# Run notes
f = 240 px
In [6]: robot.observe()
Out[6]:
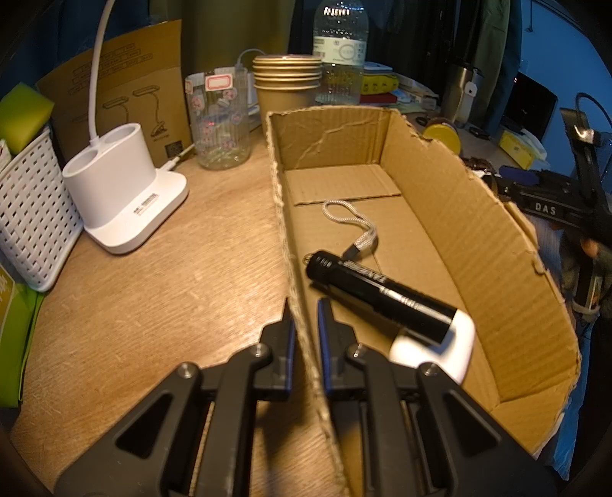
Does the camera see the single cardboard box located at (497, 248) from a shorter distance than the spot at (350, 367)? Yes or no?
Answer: No
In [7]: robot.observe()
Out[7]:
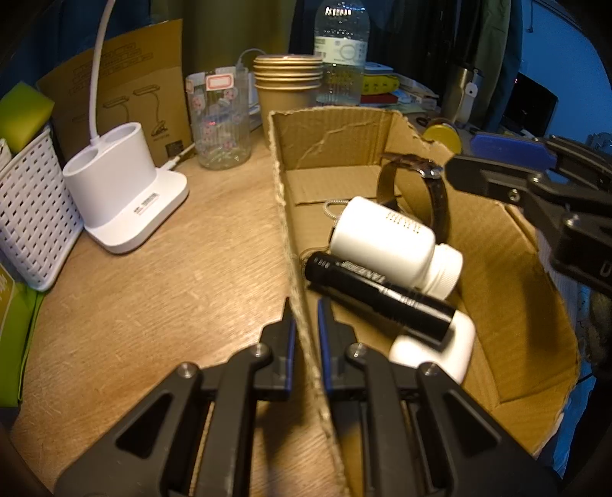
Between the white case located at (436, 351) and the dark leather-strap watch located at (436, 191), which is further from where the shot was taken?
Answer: The farther one is the dark leather-strap watch.
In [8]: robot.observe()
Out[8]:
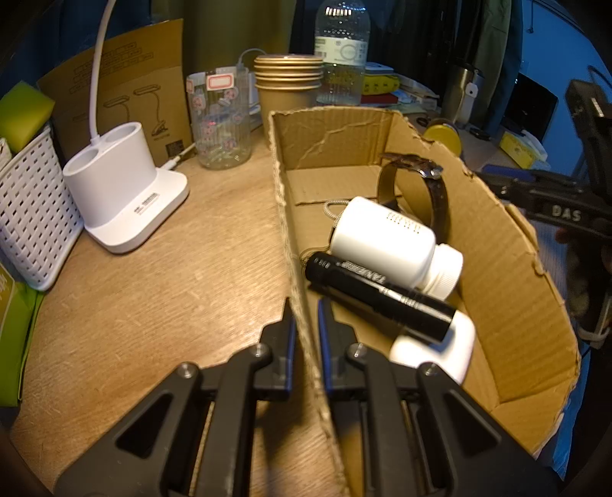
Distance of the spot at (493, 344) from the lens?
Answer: Estimated at 10.6 centimetres.
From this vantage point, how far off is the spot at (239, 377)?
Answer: Roughly 6.4 centimetres from the viewpoint.
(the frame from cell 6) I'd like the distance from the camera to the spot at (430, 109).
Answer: Somewhere near 45.8 centimetres.
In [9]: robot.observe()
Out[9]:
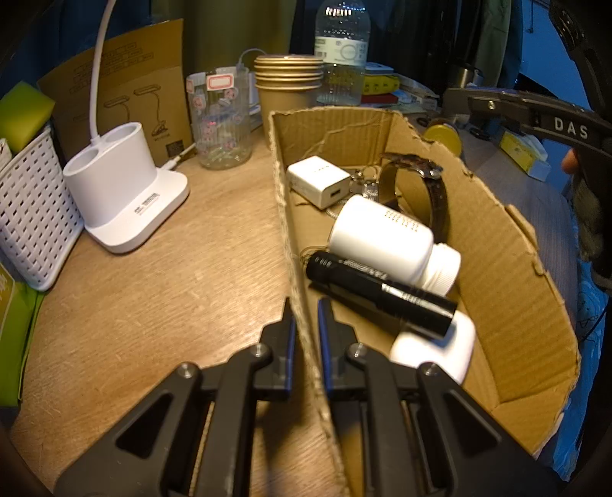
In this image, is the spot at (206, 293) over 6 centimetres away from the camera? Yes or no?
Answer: Yes
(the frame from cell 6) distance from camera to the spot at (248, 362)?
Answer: About 7.0 centimetres from the camera.
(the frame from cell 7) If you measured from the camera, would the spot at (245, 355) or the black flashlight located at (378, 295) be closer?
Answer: The spot at (245, 355) is nearer the lens.
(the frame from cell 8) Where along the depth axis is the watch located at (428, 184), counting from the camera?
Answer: About 12.4 centimetres.
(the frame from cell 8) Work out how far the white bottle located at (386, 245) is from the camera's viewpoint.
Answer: Roughly 12.1 centimetres from the viewpoint.
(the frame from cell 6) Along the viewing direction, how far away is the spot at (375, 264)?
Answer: About 15.8 centimetres from the camera.
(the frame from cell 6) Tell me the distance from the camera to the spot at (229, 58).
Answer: Its depth is about 26.2 centimetres.
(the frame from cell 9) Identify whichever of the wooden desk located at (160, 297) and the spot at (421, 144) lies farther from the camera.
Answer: I think the spot at (421, 144).
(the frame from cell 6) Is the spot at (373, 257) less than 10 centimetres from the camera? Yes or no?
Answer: No
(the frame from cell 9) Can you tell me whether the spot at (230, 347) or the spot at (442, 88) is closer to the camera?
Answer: The nearer one is the spot at (230, 347).
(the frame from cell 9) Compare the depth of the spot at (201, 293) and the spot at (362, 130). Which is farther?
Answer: The spot at (362, 130), I'd say.
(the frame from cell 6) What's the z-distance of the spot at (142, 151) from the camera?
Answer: 16.9 centimetres or so.
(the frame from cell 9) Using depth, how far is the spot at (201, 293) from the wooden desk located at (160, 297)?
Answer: Somewhere around 3.0 centimetres.
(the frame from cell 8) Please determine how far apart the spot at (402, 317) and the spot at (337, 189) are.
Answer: Somewhere around 13.5 centimetres.
